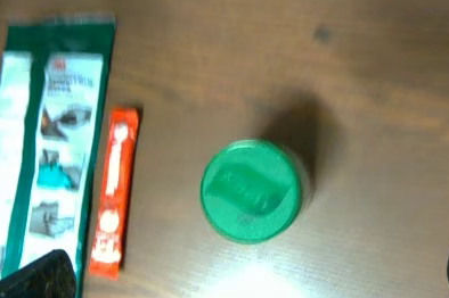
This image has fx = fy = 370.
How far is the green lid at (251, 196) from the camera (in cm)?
23.6
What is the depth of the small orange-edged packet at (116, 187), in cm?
34.6
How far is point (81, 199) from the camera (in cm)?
35.1
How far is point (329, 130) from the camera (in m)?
0.309
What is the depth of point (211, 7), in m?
0.348
